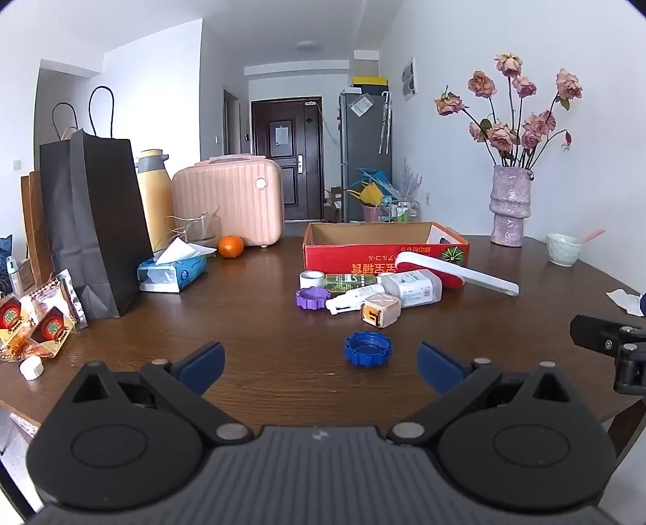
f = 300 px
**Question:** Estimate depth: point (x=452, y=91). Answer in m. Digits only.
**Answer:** 1.457

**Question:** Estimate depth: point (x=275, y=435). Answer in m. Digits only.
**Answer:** 0.056

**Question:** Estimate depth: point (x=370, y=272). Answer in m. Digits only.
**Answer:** 0.568

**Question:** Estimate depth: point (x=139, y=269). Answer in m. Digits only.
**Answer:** 0.528

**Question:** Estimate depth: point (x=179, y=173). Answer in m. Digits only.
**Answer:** 0.722

